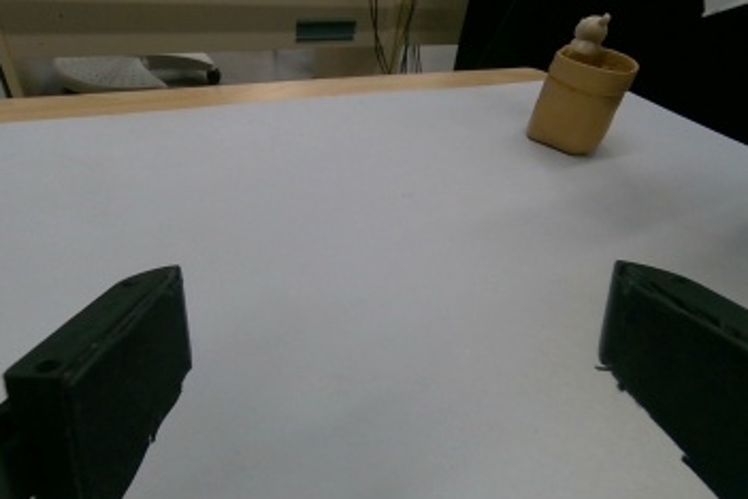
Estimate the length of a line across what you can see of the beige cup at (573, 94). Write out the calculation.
Actual span ≈ 6.1 cm
Opposite edges: (547, 81), (612, 113)
Span in pixels = sqrt((612 - 547)^2 + (113 - 81)^2) = 72 px
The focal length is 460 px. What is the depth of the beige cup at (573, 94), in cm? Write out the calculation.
Distance from the camera = focal length * actual span / span in pixels = 460 * 6.1 / 72 = 39.0 cm
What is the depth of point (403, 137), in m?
0.403
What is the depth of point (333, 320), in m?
0.232
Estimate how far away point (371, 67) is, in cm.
169.6
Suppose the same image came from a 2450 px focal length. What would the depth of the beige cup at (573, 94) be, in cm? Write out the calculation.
Distance from the camera = focal length * actual span / span in pixels = 2450 * 6.1 / 72 = 207.6 cm
